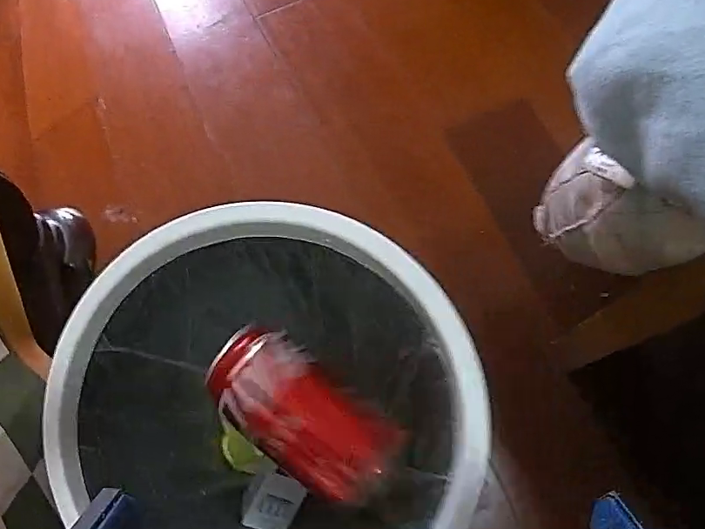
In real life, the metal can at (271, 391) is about 13.1 centimeters long.
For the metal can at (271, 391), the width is 6.2 centimeters.
